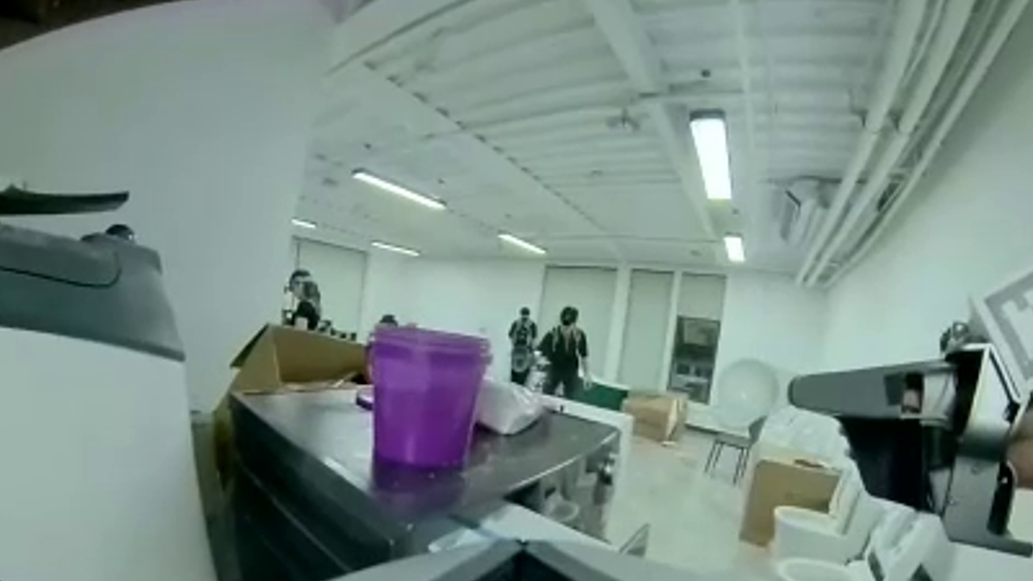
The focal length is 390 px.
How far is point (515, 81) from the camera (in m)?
2.260
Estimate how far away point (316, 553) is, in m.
0.429
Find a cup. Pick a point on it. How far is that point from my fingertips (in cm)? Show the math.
Where the fingertips would meet: at (541, 526), depth: about 11.0 cm
Cup: at (427, 396), depth: about 46.8 cm
Forward = object depth - fingertip depth = 46.8 - 11.0 = 35.8 cm
Right of the fingertips: about -11.4 cm
Down from the fingertips: about 0.7 cm
Straight-line distance = sqrt(forward^2 + right^2 + down^2) = sqrt(35.8^2 + (-11.4)^2 + 0.7^2) = 37.6 cm
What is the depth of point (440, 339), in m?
0.465
